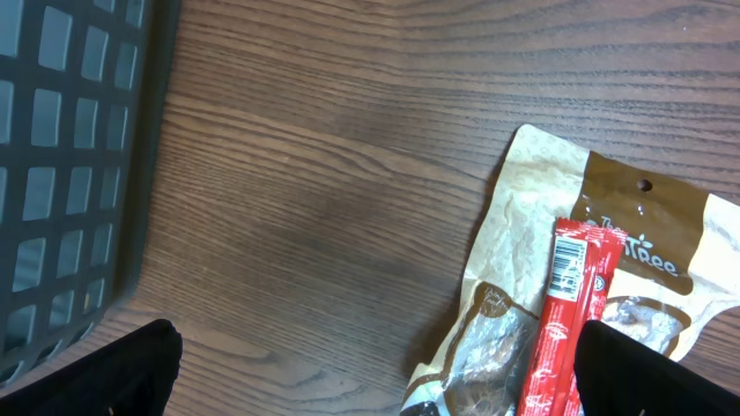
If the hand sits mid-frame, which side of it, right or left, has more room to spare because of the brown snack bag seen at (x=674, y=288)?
left

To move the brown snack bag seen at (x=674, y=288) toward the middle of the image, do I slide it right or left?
left

